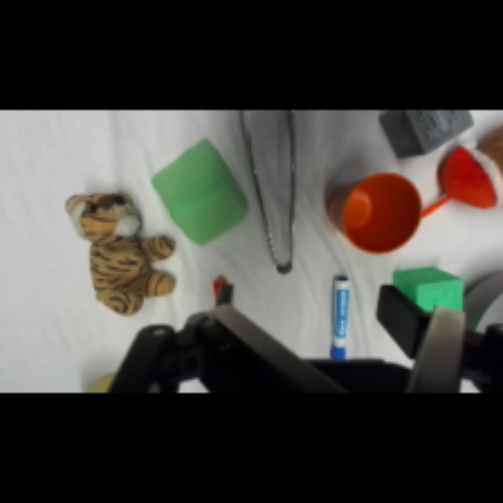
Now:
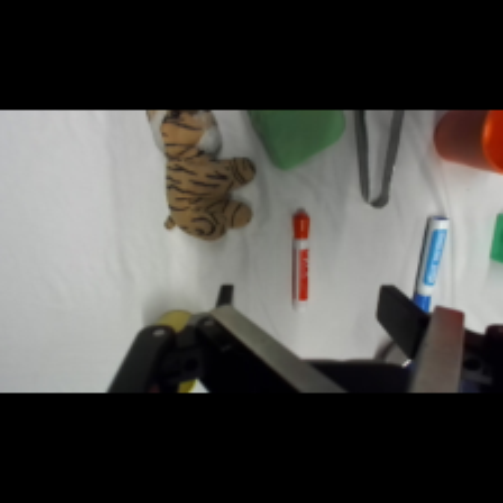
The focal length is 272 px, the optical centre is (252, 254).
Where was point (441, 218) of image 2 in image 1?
[342, 279]
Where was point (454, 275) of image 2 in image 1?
[365, 326]
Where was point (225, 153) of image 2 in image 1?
[147, 232]
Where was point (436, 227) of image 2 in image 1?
[339, 288]
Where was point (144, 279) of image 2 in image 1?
[80, 345]
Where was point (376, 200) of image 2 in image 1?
[285, 266]
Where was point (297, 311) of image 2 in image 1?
hidden
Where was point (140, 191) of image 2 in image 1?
[72, 267]
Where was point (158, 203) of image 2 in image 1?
[90, 276]
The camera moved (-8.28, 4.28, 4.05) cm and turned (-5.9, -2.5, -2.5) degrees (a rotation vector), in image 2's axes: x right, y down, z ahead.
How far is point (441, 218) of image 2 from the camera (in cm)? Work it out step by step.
In image 1: (342, 279)
Lens distortion: small
With the camera's turn undone = (342, 279) rotated by (5.9, 2.5, 2.5) degrees = (354, 255)
Parallax in x = 354 − 441 = -87 px
Pixels from centre = 354 − 252 = 102 px
Depth = (focal length × move right − pixels from centre × move ahead) ÷ parallax = (272 × (-8.28) − 102 × 4.05) ÷ (-87) = (-2252.16 − 413.1) ÷ (-87) = -2665.26 ÷ (-87) = 30.6 cm
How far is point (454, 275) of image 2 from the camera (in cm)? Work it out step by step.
In image 1: (365, 326)
Lens distortion: small
With the camera's turn undone = (365, 326) rotated by (5.9, 2.5, 2.5) degrees = (374, 303)
Parallax in x = 374 − 454 = -80 px
Pixels from centre = 374 − 252 = 122 px
Depth = (focal length × move right − pixels from centre × move ahead) ÷ parallax = (272 × (-8.28) − 122 × 4.05) ÷ (-80) = (-2252.16 − 494.1) ÷ (-80) = -2746.26 ÷ (-80) = 34.3 cm
